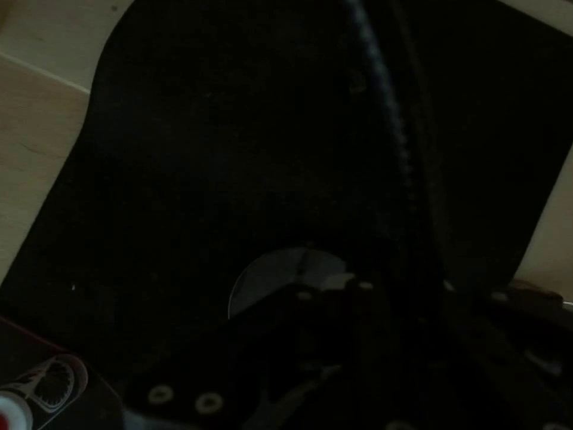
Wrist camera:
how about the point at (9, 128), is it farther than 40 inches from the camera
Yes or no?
No.
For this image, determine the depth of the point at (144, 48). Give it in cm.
38.8 centimeters.
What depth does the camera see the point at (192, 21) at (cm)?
39.1 centimeters.
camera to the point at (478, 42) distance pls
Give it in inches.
16.0 inches.
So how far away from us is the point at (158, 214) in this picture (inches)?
15.2 inches.
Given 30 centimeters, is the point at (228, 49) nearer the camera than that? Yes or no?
No.
